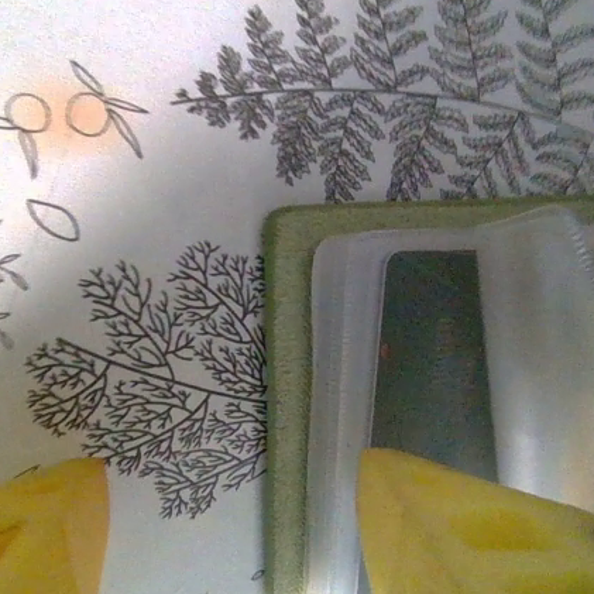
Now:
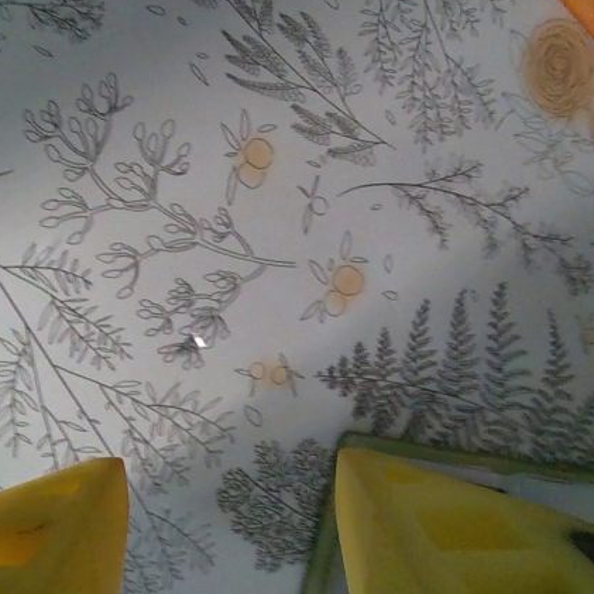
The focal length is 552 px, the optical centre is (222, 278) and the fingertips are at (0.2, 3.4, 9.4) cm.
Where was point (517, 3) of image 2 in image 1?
out of view
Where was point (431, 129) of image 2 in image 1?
out of view
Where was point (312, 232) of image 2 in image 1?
out of view
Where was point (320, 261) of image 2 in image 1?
out of view
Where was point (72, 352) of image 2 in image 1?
out of view
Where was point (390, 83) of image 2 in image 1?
out of view
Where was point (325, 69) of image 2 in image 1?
out of view
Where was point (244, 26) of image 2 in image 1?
out of view
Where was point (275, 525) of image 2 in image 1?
[180, 428]
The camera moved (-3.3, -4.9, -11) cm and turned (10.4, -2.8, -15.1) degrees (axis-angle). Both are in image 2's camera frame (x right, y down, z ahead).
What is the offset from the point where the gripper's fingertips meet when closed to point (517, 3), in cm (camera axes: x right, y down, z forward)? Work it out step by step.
In image 1: out of view, so can't triangulate
Depth ~ 21.7 cm
Right of the camera ~ 11.8 cm
Down from the camera ~ -11.0 cm
Offset = (right, down, depth) - fingertips = (11.8, -11.0, 21.7) - (0.2, 3.4, 9.4) = (11.6, -14.4, 12.3) cm
Would closing now pinch that exact spot? no
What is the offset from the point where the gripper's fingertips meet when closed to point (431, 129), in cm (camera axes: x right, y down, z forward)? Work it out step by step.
In image 1: out of view, so can't triangulate
Depth ~ 21.0 cm
Right of the camera = (x - centre x) * depth / focal length = (431 - 222) * 21.0 / 552 = 8.0 cm
Down from the camera = (y - centre y) * depth / focal length = (129 - 278) * 21.0 / 552 = -5.7 cm
Offset = (right, down, depth) - fingertips = (8.0, -5.7, 21.0) - (0.2, 3.4, 9.4) = (7.8, -9.1, 11.6) cm
Would closing now pinch that exact spot? no
